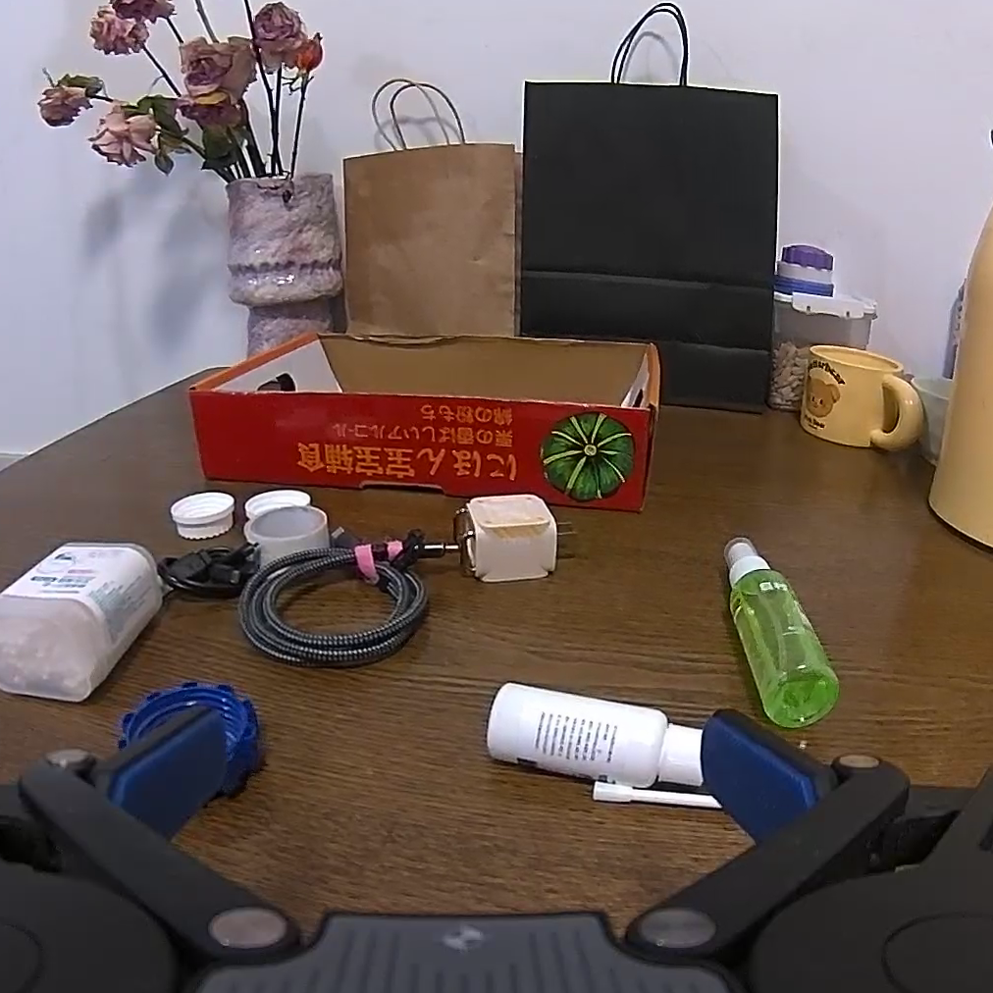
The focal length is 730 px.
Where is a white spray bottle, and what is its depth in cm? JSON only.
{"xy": [577, 722], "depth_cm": 24.4}
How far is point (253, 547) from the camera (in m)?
0.384
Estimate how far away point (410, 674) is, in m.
0.315
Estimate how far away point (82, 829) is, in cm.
6.6
